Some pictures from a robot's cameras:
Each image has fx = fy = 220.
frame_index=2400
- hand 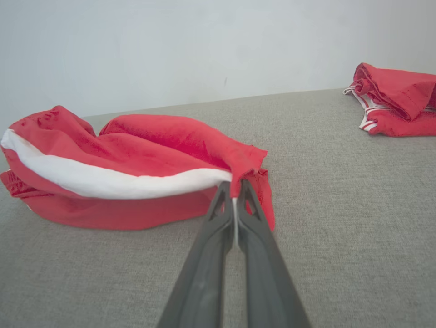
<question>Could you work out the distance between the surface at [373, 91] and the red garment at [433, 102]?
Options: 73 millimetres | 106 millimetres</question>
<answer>73 millimetres</answer>
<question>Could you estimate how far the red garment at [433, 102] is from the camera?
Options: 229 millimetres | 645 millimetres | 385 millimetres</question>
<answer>229 millimetres</answer>
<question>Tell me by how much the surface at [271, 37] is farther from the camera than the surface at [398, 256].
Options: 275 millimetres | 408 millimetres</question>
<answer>408 millimetres</answer>
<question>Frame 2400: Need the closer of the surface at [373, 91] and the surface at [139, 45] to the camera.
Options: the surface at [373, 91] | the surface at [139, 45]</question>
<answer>the surface at [373, 91]</answer>
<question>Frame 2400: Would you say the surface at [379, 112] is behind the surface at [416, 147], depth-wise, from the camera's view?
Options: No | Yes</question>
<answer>Yes</answer>
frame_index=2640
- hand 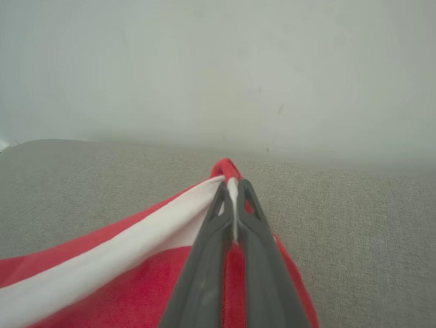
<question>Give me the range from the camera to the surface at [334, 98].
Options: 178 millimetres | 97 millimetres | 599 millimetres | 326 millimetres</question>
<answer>326 millimetres</answer>
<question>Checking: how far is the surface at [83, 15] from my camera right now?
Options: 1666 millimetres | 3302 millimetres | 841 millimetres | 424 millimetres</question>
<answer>424 millimetres</answer>
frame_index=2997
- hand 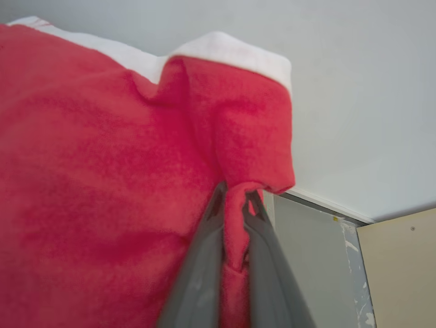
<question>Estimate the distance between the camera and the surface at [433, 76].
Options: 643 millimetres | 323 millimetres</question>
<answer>323 millimetres</answer>
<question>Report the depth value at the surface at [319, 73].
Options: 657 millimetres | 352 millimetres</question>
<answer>352 millimetres</answer>
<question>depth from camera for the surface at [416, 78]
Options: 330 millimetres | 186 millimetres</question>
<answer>330 millimetres</answer>
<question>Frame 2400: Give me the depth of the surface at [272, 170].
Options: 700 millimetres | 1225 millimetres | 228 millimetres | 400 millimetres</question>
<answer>228 millimetres</answer>
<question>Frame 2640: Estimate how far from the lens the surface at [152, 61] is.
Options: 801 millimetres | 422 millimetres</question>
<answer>422 millimetres</answer>
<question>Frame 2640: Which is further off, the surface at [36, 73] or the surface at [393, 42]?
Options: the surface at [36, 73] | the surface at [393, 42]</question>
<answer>the surface at [36, 73]</answer>
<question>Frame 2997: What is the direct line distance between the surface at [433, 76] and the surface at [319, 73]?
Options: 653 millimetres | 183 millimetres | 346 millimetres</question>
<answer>183 millimetres</answer>
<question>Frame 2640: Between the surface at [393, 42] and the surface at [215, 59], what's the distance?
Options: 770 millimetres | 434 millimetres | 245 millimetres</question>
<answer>245 millimetres</answer>
